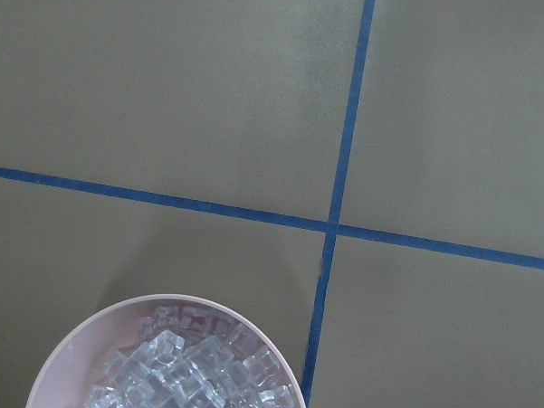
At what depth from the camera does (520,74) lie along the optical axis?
39.6cm

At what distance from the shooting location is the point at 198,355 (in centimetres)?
32.9

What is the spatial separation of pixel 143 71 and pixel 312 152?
0.616 feet

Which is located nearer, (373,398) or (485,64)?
(373,398)

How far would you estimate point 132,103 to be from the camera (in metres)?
0.418

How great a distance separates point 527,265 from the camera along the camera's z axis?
377mm

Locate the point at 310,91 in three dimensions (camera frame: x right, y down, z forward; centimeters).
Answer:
(3.7, -10.9, 40.8)

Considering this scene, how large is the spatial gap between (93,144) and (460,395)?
0.416 metres

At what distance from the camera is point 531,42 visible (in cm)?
39.9

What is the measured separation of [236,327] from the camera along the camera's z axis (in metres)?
0.329

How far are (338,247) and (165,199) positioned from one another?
171mm

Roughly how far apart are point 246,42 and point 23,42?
231 mm

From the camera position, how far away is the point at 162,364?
1.081 feet

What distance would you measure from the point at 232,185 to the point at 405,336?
0.213 meters

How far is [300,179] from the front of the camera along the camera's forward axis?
1.308 feet

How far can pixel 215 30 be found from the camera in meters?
0.421

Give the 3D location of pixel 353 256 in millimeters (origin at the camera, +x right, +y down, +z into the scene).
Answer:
(76, 49, 388)

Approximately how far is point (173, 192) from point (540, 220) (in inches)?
13.56

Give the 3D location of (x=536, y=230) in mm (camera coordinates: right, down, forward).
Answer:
(243, 24, 380)

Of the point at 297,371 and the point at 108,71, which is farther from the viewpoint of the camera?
the point at 108,71

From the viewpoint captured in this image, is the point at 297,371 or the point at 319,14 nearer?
the point at 297,371
